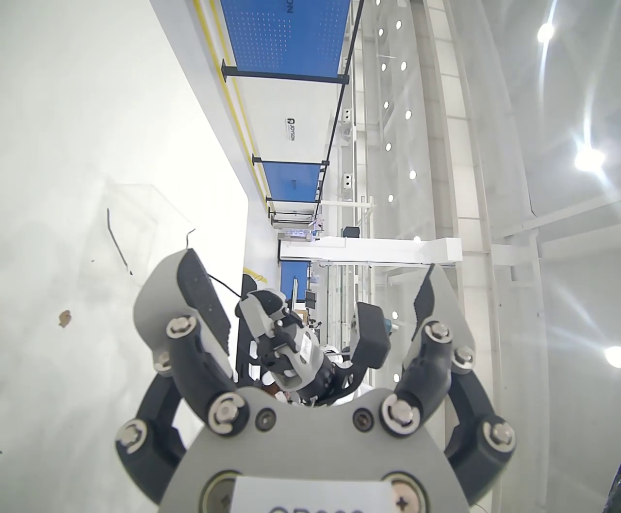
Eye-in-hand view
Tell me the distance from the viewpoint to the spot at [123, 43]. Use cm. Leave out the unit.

20.7

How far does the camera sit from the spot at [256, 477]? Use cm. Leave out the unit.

4.8

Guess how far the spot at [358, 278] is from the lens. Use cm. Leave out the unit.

599.2

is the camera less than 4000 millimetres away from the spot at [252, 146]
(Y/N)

Y

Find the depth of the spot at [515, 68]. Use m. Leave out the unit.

3.325

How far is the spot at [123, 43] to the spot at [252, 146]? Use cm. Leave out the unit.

315.2

